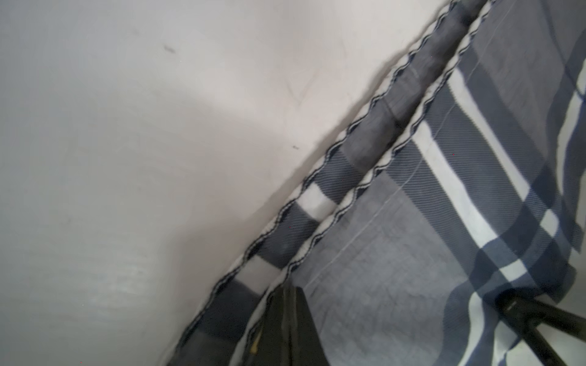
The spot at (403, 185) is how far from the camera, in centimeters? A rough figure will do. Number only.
11

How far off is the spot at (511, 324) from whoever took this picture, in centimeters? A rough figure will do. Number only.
14

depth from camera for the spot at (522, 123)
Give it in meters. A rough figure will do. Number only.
0.15

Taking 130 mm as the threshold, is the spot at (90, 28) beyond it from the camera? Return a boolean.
False

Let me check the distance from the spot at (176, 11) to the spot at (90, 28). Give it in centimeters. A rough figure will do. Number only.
3

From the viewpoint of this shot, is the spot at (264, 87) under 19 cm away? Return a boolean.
True

